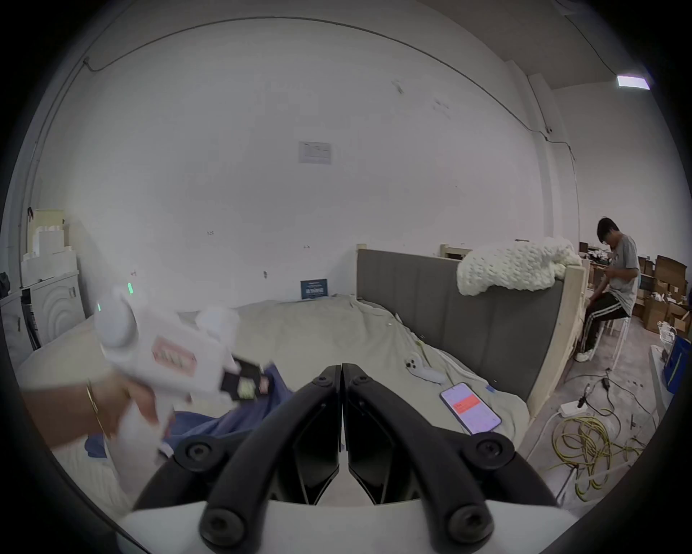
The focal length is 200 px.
From the camera, how far is point (280, 281)? Tell me briefly. Answer: It's roughly 1.252 meters from the lens.
How much more remote from the camera is point (222, 130) than point (448, 274)? Tell me briefly. Answer: Roughly 0.371 meters.
Pick the nearer of point (434, 267) and point (399, 118). Tell me briefly. Answer: Point (434, 267) is nearer.
Guess how far point (431, 141) is from the lens. Tell me briefly. Answer: Approximately 1.454 meters.
How distant is point (399, 118) from point (431, 141)? Tell me briefly. Answer: 0.352 meters or so.
what depth is point (496, 267) at
Tell me briefly. Answer: About 0.335 meters.
Judging from the image, how far is point (448, 274) from point (280, 281)? Tell me briefly. Answer: roughly 1.000 meters
